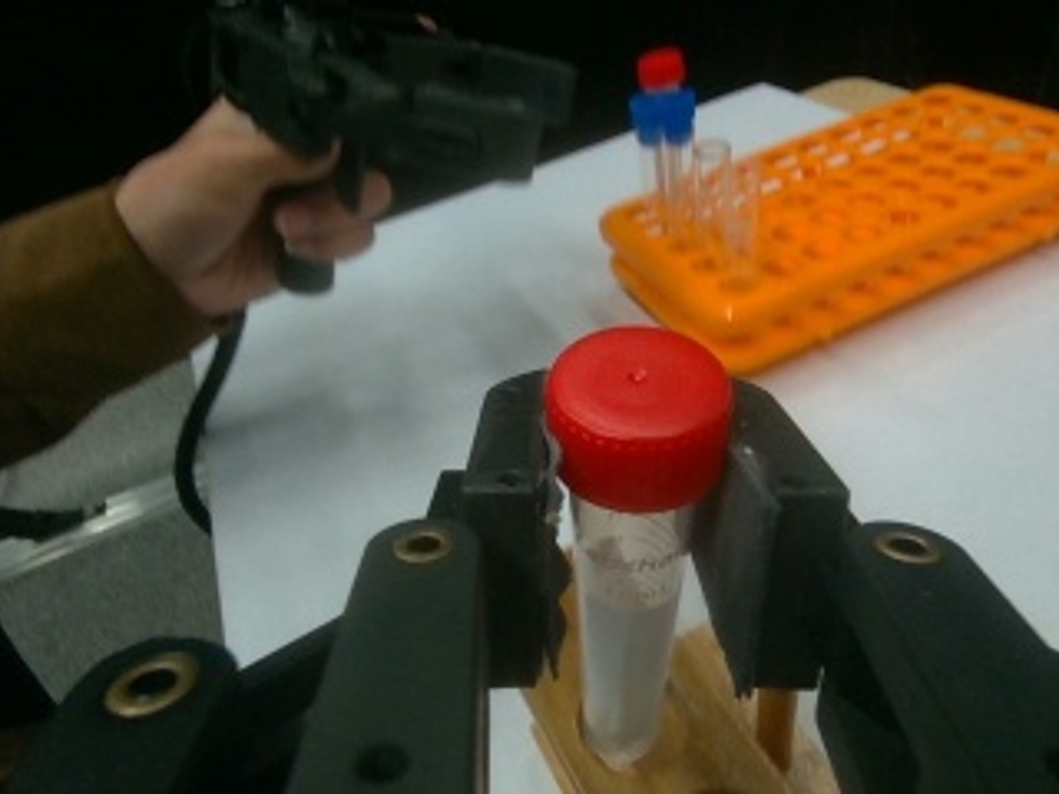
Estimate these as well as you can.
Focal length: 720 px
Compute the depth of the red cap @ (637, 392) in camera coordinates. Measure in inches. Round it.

3 in, roughly.

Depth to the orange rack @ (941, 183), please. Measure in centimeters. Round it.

35 cm or so.

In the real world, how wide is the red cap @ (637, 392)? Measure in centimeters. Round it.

Close to 2 cm.

